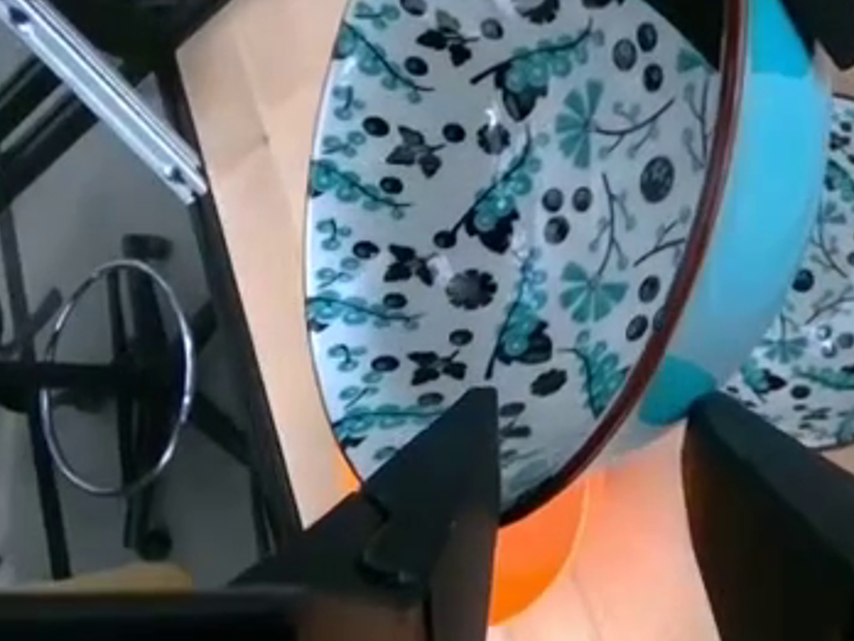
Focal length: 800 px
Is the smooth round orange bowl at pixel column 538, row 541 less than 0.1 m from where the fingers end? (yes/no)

No.

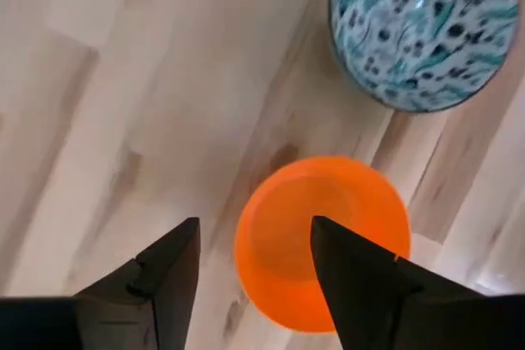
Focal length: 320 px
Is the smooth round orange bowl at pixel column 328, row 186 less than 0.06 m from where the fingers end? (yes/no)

No.

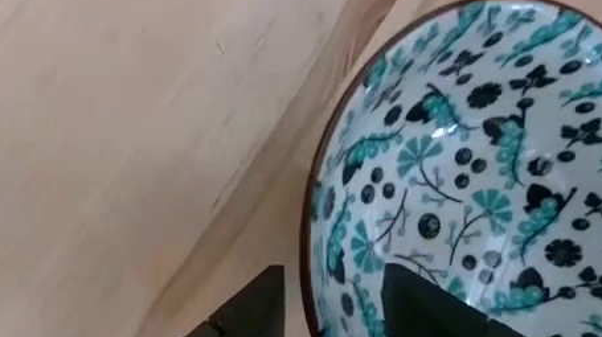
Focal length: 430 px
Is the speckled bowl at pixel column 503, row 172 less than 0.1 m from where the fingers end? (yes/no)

Yes.

